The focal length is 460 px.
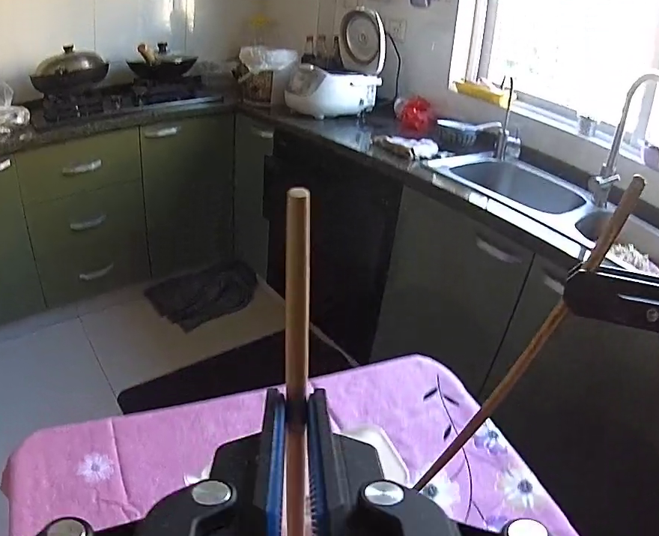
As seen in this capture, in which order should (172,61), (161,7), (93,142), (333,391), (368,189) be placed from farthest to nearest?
(161,7) > (172,61) > (93,142) > (368,189) > (333,391)

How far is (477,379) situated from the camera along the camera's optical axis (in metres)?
1.155

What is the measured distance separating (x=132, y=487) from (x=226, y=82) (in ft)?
6.217

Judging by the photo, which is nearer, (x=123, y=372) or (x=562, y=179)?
(x=562, y=179)

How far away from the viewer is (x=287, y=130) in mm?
1495

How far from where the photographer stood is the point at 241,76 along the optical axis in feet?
5.820

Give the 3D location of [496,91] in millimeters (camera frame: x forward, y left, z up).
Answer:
(1468, -592, 620)

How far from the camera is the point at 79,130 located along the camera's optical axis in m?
1.379

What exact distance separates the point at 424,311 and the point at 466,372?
206 millimetres

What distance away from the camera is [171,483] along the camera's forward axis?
17.20 inches

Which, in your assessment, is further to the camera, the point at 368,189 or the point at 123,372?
the point at 123,372

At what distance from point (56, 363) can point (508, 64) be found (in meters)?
2.033

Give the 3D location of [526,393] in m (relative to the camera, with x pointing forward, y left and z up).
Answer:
(1.030, -0.489, -0.301)

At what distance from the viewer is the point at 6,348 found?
4.889ft

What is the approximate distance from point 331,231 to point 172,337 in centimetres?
76.3

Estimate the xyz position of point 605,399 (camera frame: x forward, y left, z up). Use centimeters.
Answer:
(85.6, -61.5, -27.9)

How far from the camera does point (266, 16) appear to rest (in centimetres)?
212.2

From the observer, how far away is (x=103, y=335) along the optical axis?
1652 millimetres

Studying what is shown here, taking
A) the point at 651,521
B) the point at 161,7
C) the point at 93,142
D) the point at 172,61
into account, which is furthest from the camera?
the point at 161,7

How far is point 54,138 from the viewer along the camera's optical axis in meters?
1.330

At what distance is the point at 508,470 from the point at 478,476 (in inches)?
1.68

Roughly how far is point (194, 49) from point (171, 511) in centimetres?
232.8

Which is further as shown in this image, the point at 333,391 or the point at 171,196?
the point at 171,196
